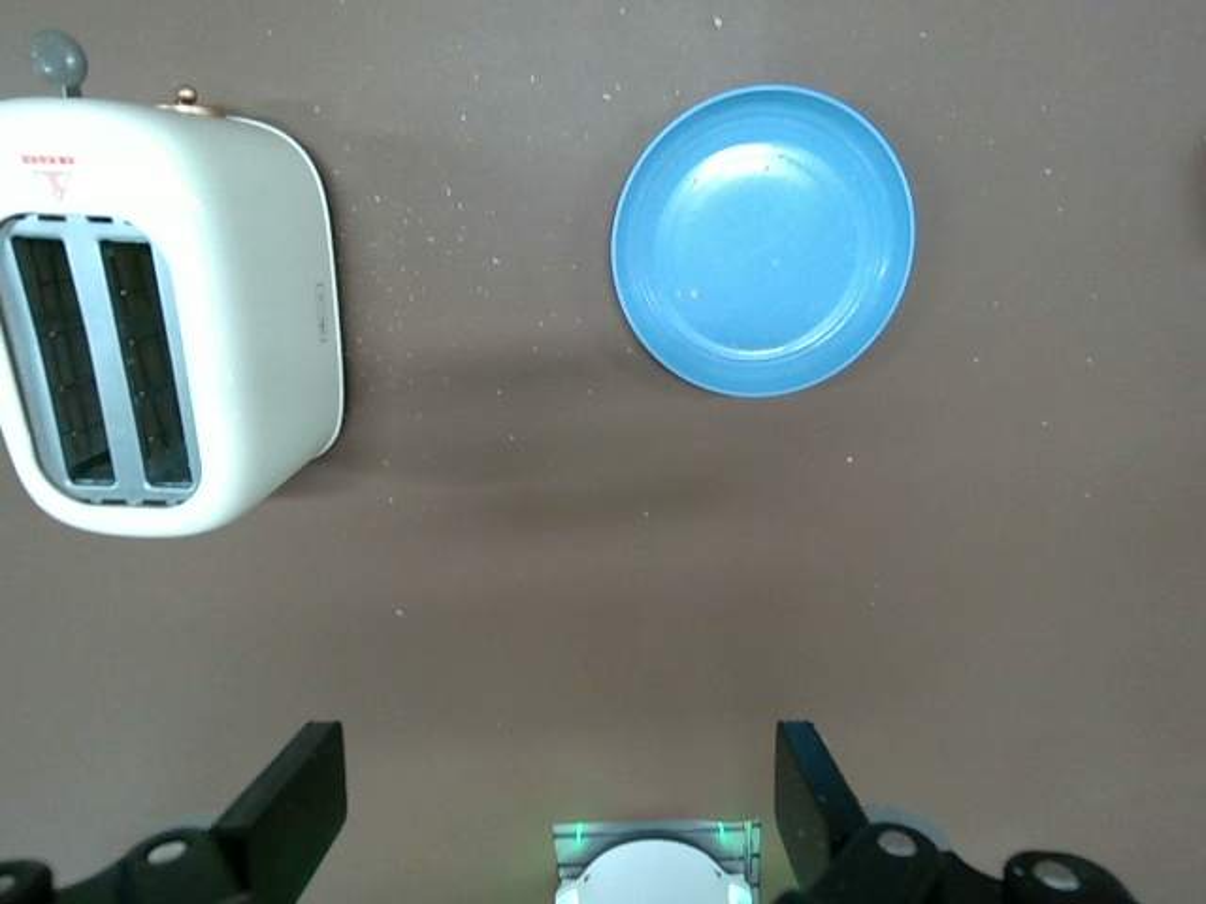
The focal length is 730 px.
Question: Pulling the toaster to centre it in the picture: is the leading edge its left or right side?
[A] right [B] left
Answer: A

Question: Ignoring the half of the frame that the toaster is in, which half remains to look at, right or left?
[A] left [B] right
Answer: B

